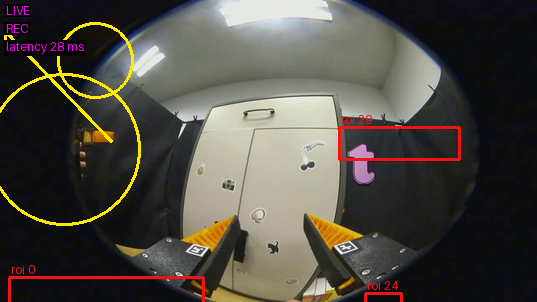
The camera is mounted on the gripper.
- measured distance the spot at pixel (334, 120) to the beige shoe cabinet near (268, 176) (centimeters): 24.0
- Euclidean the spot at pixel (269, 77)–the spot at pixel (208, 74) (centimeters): 100.6
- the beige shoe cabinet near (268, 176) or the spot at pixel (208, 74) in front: beige shoe cabinet near (268, 176)
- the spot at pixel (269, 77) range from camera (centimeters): 181.3
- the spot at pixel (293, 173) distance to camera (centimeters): 29.7
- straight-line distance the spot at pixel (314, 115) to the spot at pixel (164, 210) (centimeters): 112.9
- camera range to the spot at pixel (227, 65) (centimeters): 148.6
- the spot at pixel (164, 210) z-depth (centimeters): 68.1
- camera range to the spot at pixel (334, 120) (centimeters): 31.7
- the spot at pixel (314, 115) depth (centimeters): 34.4
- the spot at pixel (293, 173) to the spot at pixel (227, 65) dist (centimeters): 204.9
